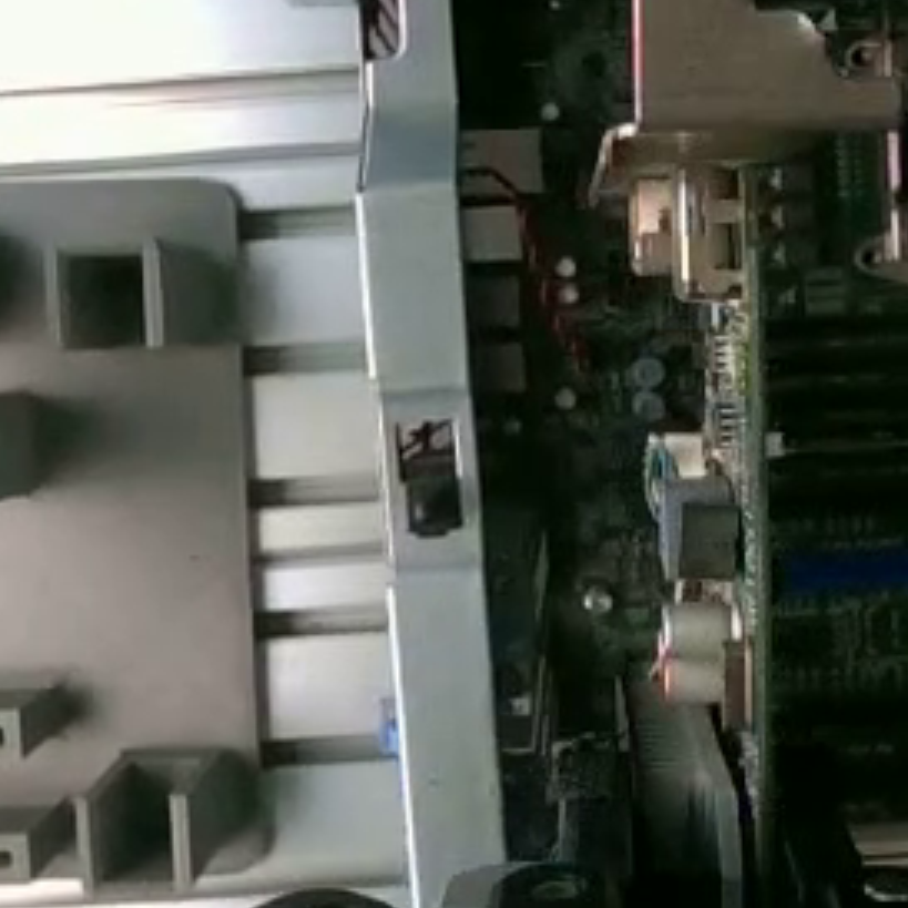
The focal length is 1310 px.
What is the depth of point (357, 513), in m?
0.391
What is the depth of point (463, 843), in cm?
22.5
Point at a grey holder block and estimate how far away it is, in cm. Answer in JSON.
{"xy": [164, 809], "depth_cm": 38.2}
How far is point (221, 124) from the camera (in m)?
0.383
